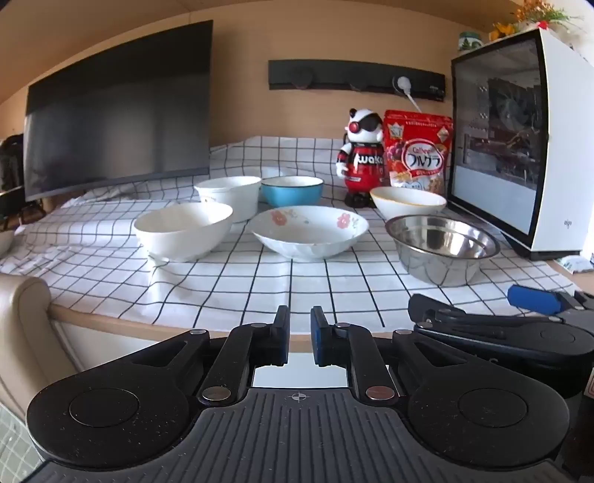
(1) Need the closer of the white computer case at 520,149 and the spot at pixel 467,108 to the camera.
Solution: white computer case at 520,149
(2) Estimate how far from the lens the red cereal bag at 418,152 is. Report lengths in inches. Leave out the unit.
Solution: 24.0
(3) What distance is the dark monitor at 119,123 from the camera at? Report lengths in inches. Leave out the unit.
Solution: 22.8
(4) depth check: the checked tablecloth at 260,282 beyond the blue bowl at 292,191?
Solution: no
(5) Depth estimate for the flowered shallow bowl at 308,232, please. Report lengths in inches. Leave out the unit.
Solution: 19.5
(6) How far would I have to move to get from the blue bowl at 292,191 to the white computer case at 520,149 in a straight line? Report lengths in inches. Leave out the unit.
Solution: 18.5
(7) Measure the dark monitor at 119,123 to the flowered shallow bowl at 308,232, straight line. Report lengths in inches. Leave out the unit.
Solution: 23.2
(8) For the log: distance between the checked tablecloth at 260,282 and the red cereal bag at 418,152? Report lengths in inches. Leave out the unit.
Solution: 20.2
